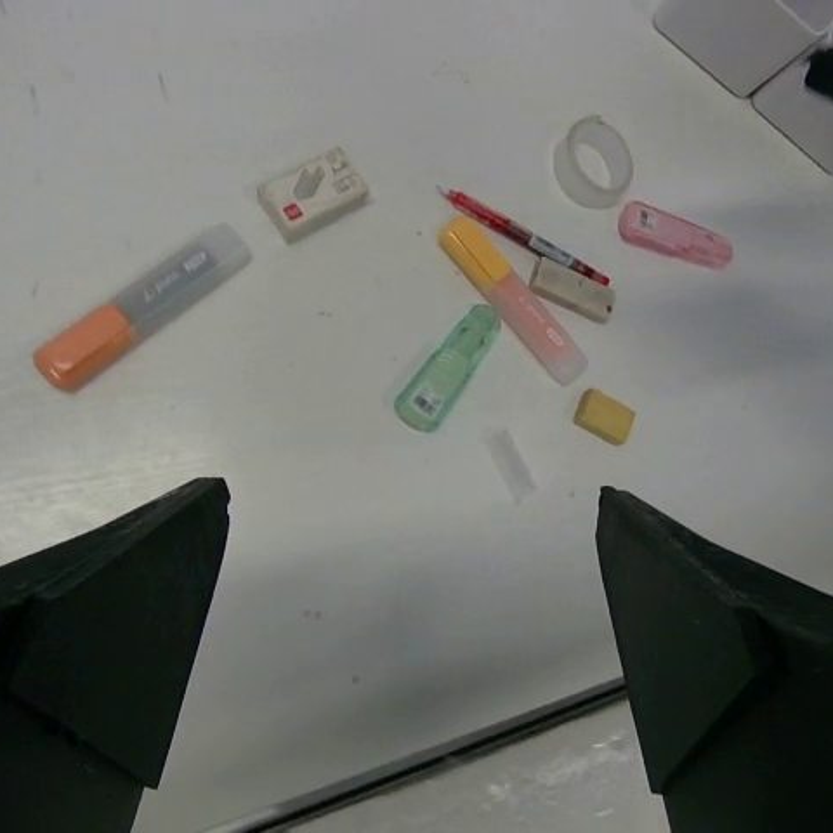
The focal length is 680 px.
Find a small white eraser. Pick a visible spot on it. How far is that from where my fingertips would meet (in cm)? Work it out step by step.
Where the fingertips would meet: at (407, 498), depth: about 14.9 cm
Small white eraser: at (318, 191), depth: about 37.1 cm
Ahead = object depth - fingertip depth = 37.1 - 14.9 = 22.2 cm
Right of the fingertips: about -5.8 cm
Down from the fingertips: about -14.2 cm
Total distance = sqrt(ahead^2 + right^2 + down^2) = sqrt(22.2^2 + (-5.8)^2 + (-14.2)^2) = 27.0 cm
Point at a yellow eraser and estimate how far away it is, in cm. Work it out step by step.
Position in the image: (599, 415)
Edge pixels: (580, 403), (629, 430)
Size in pixels = sqrt((629 - 580)^2 + (430 - 403)^2) = 56 px
True size: about 3.5 cm
Depth = focal length * true size / size in pixels = 680 * 3.5 / 56 = 42.5 cm
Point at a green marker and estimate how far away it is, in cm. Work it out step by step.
Position in the image: (429, 398)
Edge pixels: (434, 354), (468, 381)
Size in pixels = sqrt((468 - 434)^2 + (381 - 354)^2) = 43 px
True size: about 2.4 cm
Depth = focal length * true size / size in pixels = 680 * 2.4 / 43 = 38.0 cm
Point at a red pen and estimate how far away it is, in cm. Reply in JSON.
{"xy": [495, 221], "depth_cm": 41.4}
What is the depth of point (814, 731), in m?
0.064
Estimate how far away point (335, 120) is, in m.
0.398
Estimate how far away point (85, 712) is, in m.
0.091
